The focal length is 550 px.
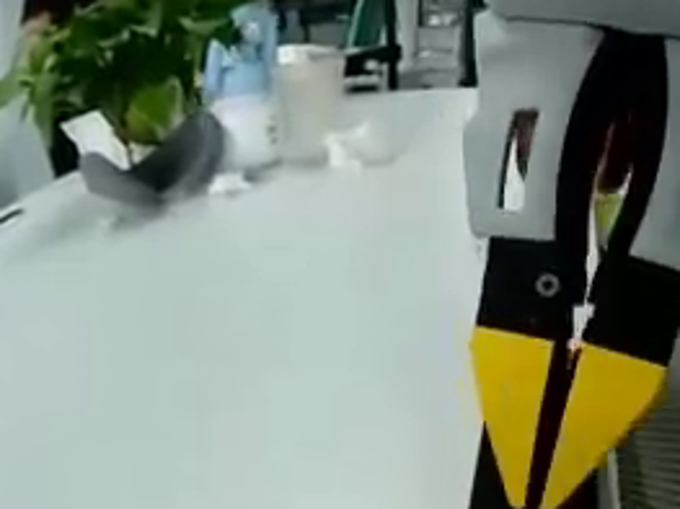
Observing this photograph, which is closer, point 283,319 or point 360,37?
point 283,319

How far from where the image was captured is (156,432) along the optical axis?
22.1 centimetres

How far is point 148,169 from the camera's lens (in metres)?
0.623

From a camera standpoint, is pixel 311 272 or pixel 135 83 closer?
pixel 311 272

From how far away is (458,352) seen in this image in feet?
0.772

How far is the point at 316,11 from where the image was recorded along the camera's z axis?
6294mm

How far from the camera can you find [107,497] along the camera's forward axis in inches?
7.41

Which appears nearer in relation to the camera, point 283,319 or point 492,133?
point 492,133

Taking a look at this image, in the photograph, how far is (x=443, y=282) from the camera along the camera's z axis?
304 millimetres

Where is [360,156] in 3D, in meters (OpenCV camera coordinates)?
(0.018, -0.105, 0.584)

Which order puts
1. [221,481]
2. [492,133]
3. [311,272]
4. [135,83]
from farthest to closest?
[135,83] > [311,272] > [221,481] > [492,133]

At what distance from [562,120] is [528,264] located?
1.39 inches

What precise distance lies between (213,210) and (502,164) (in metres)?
0.439

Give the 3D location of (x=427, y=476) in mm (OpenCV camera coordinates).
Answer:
(27, 73, 169)

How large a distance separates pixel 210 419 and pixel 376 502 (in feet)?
0.293

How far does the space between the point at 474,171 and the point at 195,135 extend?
55.0cm

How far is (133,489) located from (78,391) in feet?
0.324

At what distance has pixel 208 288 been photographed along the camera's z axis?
35.4 centimetres

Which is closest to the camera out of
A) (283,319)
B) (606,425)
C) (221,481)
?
(606,425)

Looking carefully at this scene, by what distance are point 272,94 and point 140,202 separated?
0.191 meters

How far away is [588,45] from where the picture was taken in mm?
115

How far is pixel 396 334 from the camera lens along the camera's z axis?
260 millimetres

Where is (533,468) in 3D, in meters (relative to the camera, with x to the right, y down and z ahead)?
(0.043, 0.049, 0.112)
